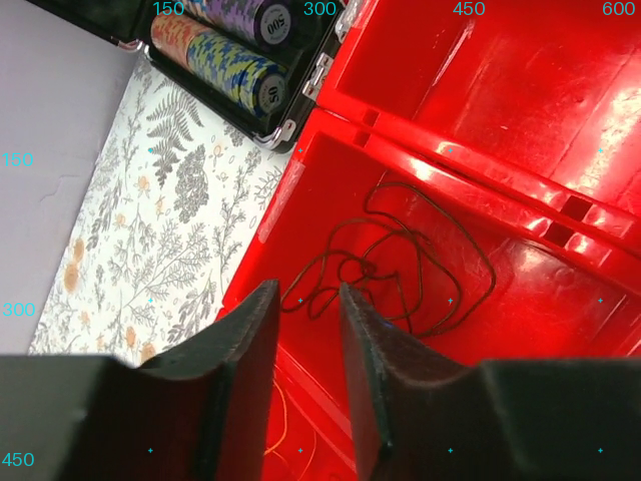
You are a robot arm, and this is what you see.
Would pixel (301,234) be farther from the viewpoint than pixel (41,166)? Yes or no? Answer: no
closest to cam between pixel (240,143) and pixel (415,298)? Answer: pixel (415,298)
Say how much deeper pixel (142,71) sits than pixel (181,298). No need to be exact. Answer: approximately 7 centimeters
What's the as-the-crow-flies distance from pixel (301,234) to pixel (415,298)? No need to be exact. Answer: approximately 8 centimeters
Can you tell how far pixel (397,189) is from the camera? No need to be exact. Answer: approximately 24 centimeters
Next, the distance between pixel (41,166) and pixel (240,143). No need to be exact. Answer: approximately 28 centimeters
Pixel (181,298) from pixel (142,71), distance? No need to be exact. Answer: approximately 26 centimeters
